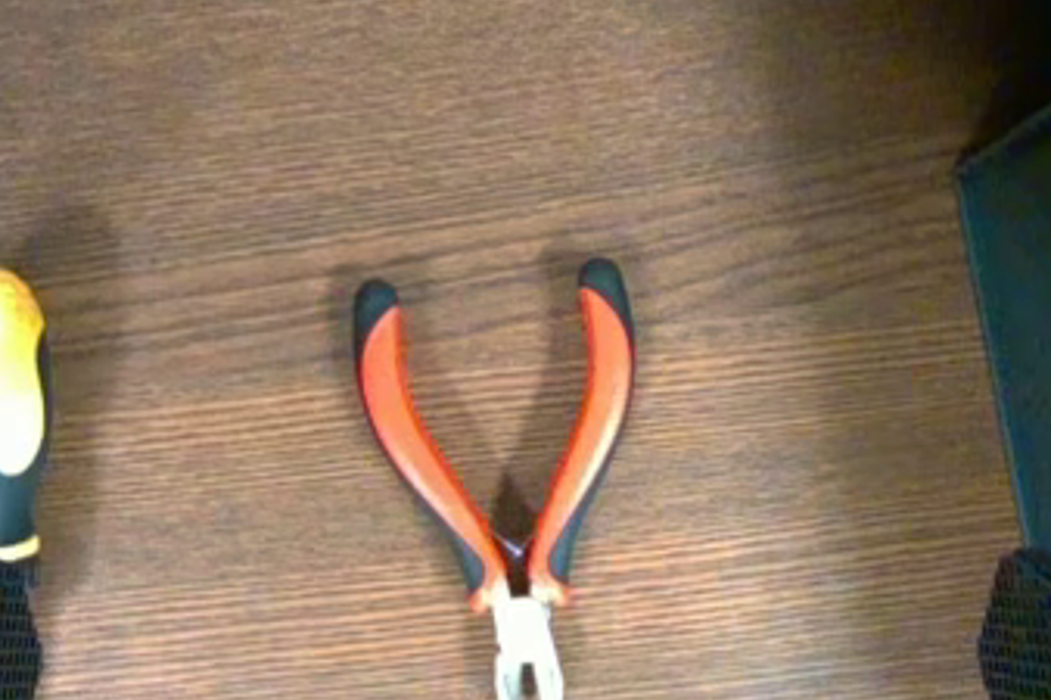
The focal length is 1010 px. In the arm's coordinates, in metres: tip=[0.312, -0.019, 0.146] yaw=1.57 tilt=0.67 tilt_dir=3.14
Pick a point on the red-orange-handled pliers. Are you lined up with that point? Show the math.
Red-orange-handled pliers: at (517, 574)
Spot straight below the gripper: (506, 524)
Gap right in the picture ≈ 0.003 m
Gap up in the picture ≈ -0.010 m
Picture right, in the arm's axes = (cos(yaw), sin(yaw)) = (cos(1.57), sin(1.57)) = (0.001, 1.000)
Picture up, in the arm's axes = (-sin(yaw), cos(yaw)) = (-1.000, 0.001)
Move = gap right · picture right + gap up · picture up = 0.003 · (0.001, 1.000) + (-0.010) · (-1.000, 0.001) = (0.010, 0.003) m
New position = tip + move = (0.312, -0.019) + (0.010, 0.003) = (0.322, -0.016) m
Distance to move = √(0.010² + 0.003²) = 0.010 m
Lined up (within 0.02 m)? 0.010 < 0.02, so yes
